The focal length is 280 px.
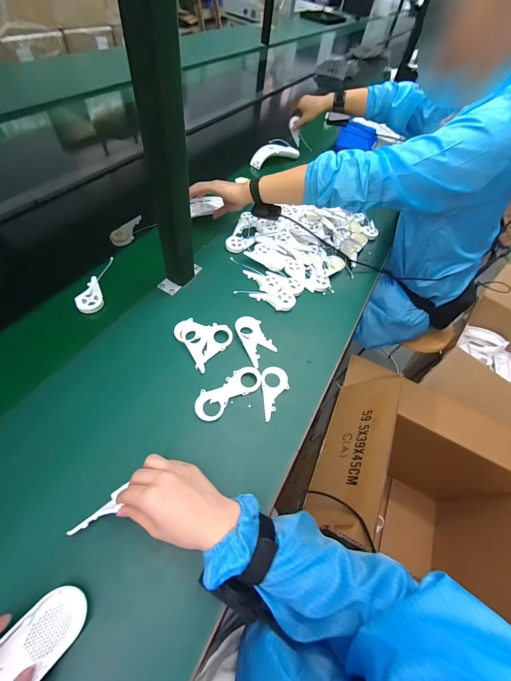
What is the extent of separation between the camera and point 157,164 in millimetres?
402

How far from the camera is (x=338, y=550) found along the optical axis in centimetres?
31.5

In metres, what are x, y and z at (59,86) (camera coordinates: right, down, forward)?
(-1.114, -1.441, 1.583)

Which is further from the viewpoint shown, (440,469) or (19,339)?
(440,469)

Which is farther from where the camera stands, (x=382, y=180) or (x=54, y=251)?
(x=54, y=251)

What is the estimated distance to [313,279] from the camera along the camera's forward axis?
2.066 feet

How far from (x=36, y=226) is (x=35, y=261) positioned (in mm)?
140

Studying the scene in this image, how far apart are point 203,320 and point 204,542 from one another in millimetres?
354

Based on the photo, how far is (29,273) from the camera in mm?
1158

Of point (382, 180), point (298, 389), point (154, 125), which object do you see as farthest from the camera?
point (382, 180)

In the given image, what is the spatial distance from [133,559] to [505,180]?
92.1 cm

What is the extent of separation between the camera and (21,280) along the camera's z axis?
1.12m

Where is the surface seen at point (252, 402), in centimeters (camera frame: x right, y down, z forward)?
(-0.4, 10.2, 46.2)

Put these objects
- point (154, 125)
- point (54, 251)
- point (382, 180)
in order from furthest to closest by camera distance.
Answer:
point (54, 251) > point (382, 180) > point (154, 125)

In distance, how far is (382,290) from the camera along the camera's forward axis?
2.907 feet

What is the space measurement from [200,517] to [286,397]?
22.2 cm

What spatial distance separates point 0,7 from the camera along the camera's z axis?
1.47m

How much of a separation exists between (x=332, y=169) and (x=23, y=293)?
1264mm

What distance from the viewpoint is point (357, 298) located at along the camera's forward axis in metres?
0.63

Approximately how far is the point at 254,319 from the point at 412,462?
95.7 centimetres

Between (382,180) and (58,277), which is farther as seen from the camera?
(58,277)

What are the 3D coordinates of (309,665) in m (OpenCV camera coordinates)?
(0.059, 0.350, 0.301)

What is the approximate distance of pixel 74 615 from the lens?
0.980 ft
